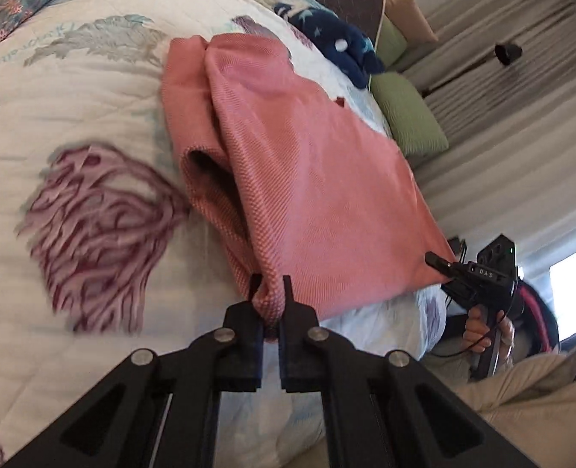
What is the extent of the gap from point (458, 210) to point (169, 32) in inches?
54.85

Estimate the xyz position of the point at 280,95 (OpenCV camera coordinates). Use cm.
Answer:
(-0.6, -12.7, 22.0)

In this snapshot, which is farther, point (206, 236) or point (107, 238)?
point (206, 236)

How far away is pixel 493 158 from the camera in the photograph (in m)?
0.982

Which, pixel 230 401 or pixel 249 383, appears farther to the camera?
pixel 230 401

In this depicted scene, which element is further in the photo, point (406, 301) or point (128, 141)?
point (406, 301)

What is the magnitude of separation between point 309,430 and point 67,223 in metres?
0.189

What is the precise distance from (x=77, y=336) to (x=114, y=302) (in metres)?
0.025

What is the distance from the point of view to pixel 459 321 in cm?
70.6

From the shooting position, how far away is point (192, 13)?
0.222 metres

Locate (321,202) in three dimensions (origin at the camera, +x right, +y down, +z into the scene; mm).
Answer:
(28, -26, 214)

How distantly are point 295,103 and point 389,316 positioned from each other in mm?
238

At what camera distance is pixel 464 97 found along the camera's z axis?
1032 millimetres

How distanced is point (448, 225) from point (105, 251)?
143.1 cm

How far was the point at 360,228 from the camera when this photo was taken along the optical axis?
0.246 m

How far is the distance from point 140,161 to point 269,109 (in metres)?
0.116

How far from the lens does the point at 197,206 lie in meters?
0.134

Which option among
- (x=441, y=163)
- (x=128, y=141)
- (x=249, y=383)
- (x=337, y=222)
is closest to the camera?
(x=249, y=383)

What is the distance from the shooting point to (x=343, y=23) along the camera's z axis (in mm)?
437

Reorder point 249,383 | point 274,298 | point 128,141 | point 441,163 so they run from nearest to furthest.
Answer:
point 249,383
point 274,298
point 128,141
point 441,163

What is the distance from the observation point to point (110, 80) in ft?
0.420

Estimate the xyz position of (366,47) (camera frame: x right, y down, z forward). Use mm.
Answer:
(184, -409, 460)

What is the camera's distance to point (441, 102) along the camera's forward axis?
1.142 m
